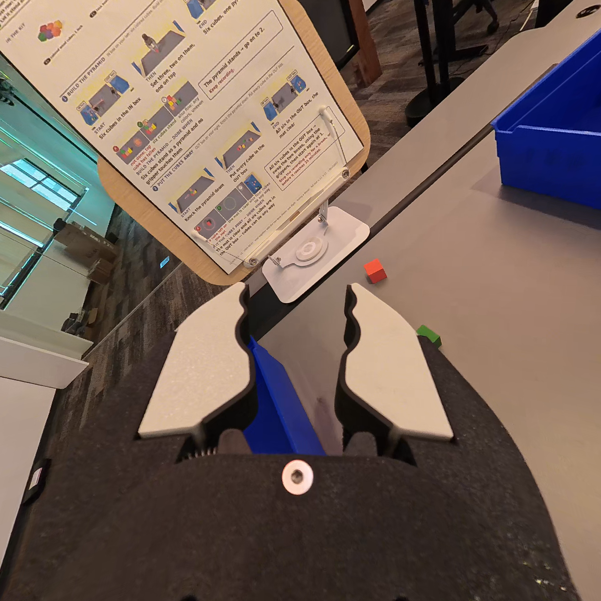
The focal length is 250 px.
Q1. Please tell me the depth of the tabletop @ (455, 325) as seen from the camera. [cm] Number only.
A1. 32.3

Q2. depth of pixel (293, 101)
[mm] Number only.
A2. 343

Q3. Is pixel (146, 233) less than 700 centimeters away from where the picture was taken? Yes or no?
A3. yes

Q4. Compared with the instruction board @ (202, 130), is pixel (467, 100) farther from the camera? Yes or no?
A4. yes

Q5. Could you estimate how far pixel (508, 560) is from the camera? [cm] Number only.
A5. 4.0

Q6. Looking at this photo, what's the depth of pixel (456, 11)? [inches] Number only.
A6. 79.2

